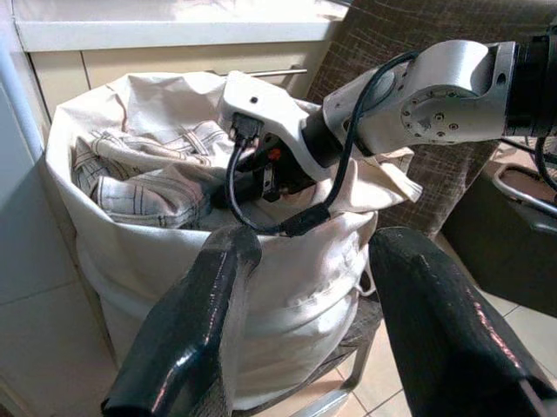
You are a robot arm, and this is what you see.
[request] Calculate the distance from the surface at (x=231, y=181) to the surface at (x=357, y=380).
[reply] Looks like 77.7 cm.
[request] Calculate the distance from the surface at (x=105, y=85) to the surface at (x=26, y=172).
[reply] Looks like 19.3 cm.
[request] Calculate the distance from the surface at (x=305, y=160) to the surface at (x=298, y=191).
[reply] Looks like 5.3 cm.
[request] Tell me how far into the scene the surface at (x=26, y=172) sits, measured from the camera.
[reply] That's 26.4 cm.
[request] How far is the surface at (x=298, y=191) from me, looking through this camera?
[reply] About 32.7 cm from the camera.
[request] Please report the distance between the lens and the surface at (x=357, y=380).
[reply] Roughly 86.8 cm.
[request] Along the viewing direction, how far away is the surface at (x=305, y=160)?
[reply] Roughly 28.0 cm from the viewpoint.
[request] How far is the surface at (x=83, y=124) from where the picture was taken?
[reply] The surface at (x=83, y=124) sits about 36.5 cm away.
